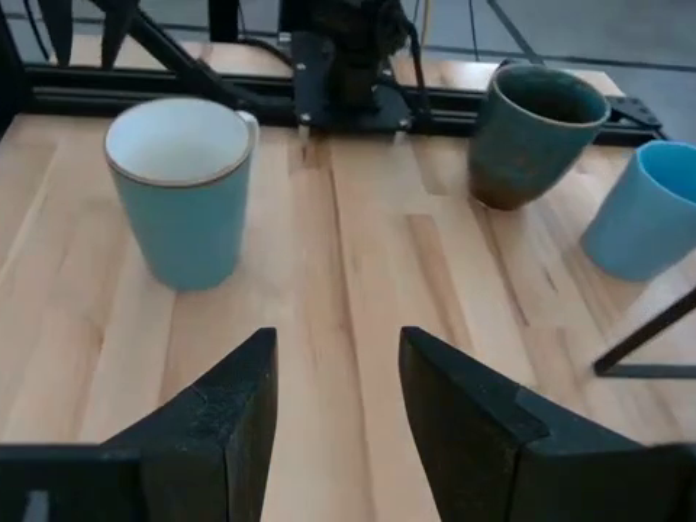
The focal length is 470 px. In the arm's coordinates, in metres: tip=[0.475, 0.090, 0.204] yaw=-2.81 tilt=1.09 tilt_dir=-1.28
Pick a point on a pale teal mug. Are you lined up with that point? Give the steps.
Pale teal mug: pixel (181, 142)
Going straight down, the gripper lands: below the picture
Offset right in the picture ≈ -0.081 m
Offset up in the picture ≈ 0.202 m
Picture right, in the arm's axes = (cos(yaw), sin(yaw)) = (cos(-2.81), sin(-2.81)) = (-0.946, -0.326)
Picture up, in the arm's axes = (-sin(yaw), cos(yaw)) = (0.326, -0.946)
Move = offset right × picture right + offset up × picture up = -0.081 × (-0.946, -0.326) + 0.202 × (0.326, -0.946) = (0.142, -0.165) m
Target = tip + move = (0.475, 0.090) + (0.142, -0.165) = (0.617, -0.075) m
Length of the move = √(0.142² + (-0.165)²) = 0.218 m
Lined up (within 0.02 m)? 0.218 ≥ 0.02, so no
